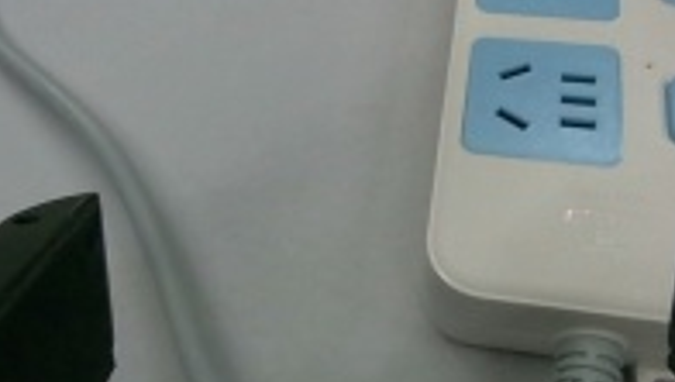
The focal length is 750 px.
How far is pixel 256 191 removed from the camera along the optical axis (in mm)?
199

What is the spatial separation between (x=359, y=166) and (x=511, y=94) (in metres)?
0.046

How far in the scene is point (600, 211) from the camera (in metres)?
0.158

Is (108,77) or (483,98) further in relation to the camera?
(108,77)

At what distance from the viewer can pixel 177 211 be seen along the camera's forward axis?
0.198 m

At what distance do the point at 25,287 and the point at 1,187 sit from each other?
144 millimetres

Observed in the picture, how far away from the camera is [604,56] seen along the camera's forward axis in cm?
17.8

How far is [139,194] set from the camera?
0.197m

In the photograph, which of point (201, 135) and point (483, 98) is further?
point (201, 135)

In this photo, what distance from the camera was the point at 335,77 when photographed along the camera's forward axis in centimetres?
21.7

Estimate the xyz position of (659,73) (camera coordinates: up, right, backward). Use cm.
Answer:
(2.8, 7.6, -17.5)

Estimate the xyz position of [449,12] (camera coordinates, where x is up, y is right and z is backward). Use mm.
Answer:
(55, 34, -228)

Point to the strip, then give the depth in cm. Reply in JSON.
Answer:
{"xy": [576, 29], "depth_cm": 18.3}

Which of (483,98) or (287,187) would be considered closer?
(483,98)

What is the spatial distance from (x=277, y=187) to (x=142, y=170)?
3.8cm

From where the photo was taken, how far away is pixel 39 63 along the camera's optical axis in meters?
0.229

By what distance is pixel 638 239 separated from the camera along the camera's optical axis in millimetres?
154

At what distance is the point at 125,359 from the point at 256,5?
117mm

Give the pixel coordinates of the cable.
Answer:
(115, 160)
